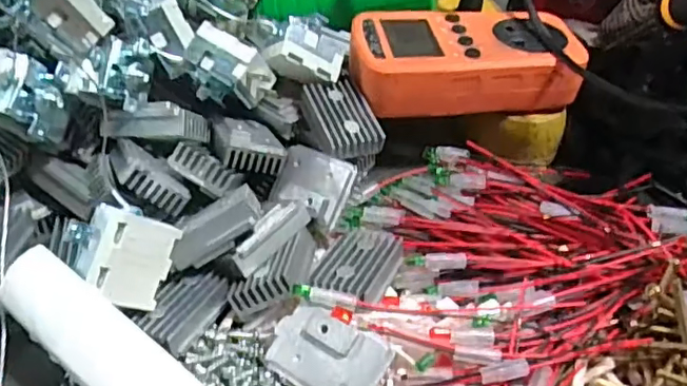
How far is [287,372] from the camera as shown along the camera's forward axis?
0.248m

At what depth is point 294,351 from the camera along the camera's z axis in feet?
0.820

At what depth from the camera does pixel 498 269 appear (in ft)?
0.985

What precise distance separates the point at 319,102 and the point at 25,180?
0.153 metres

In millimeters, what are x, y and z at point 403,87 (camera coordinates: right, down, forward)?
(31, -56, 329)

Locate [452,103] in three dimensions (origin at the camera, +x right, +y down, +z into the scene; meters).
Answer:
(0.061, -0.049, 0.346)

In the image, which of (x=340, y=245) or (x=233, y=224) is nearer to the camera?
(x=233, y=224)

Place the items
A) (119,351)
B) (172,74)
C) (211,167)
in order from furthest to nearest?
1. (172,74)
2. (211,167)
3. (119,351)

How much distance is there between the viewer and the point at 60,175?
1.009 ft

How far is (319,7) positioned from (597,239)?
0.235 meters

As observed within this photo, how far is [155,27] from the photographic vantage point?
316mm

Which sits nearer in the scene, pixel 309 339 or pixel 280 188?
pixel 309 339

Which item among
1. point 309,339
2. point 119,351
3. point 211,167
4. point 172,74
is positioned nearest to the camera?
point 119,351

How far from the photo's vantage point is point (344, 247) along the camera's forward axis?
0.959ft

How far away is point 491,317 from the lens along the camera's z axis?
266mm

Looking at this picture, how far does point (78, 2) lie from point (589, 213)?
10.23 inches

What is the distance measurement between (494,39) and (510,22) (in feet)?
0.085

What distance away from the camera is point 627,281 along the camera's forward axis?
280mm

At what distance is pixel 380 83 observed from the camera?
326 mm

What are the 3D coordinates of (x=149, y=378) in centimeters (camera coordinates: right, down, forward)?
(-6.9, 6.5, 22.0)

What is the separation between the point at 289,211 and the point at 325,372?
3.06 inches

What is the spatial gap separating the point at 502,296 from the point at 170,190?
0.520 ft

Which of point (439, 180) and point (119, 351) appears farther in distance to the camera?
point (439, 180)
